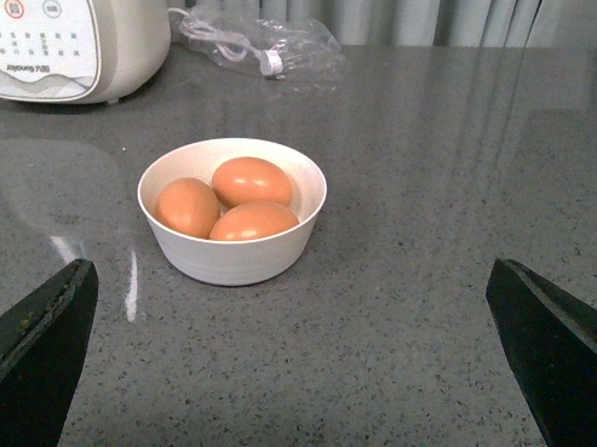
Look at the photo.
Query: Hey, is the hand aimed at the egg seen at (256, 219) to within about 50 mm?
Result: No
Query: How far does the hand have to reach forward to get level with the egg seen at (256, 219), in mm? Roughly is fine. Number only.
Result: 150
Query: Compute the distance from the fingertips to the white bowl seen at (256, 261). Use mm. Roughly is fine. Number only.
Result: 179
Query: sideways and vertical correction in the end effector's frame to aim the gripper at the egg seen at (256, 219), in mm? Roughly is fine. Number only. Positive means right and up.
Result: [-2, -98]
